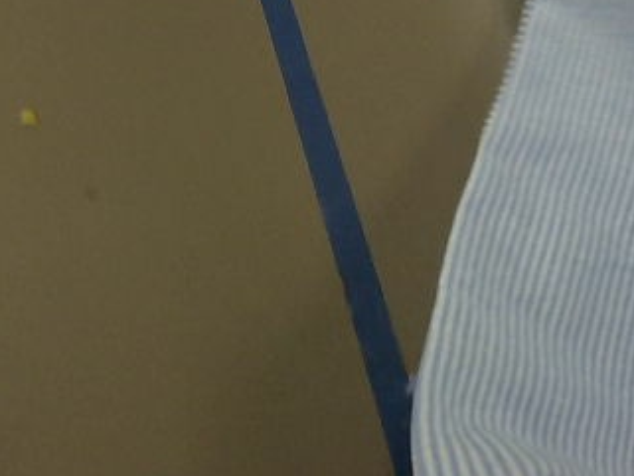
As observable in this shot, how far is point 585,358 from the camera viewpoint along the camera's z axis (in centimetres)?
22.5

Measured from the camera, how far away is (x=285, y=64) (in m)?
0.294

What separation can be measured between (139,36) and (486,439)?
0.185m

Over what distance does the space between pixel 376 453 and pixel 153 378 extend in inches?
2.58

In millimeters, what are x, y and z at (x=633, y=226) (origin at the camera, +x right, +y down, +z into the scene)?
(83, -3, 237)

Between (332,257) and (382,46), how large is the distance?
0.074 metres

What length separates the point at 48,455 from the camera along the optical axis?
255 millimetres

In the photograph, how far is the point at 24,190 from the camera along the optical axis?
0.969 feet

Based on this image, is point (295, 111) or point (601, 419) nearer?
point (601, 419)

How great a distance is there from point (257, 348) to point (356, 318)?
0.028 metres

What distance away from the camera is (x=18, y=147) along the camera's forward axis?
303 mm

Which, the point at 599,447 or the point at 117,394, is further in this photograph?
the point at 117,394

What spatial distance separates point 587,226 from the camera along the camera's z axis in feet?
0.787

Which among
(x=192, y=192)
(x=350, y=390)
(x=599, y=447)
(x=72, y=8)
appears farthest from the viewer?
(x=72, y=8)

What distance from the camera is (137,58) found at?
30.9 cm

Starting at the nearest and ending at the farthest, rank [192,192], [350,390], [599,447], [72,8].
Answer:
[599,447]
[350,390]
[192,192]
[72,8]

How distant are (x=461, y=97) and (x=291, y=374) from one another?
0.096 meters

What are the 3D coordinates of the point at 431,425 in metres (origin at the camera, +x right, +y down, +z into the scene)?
(0.025, 0.041, 0.203)

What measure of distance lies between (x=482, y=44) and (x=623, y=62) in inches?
1.72

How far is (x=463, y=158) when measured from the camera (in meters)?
0.264

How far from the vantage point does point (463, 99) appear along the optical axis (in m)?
0.273

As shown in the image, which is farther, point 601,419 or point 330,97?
point 330,97

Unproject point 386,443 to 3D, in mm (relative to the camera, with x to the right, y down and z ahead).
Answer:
(18, 52, 236)
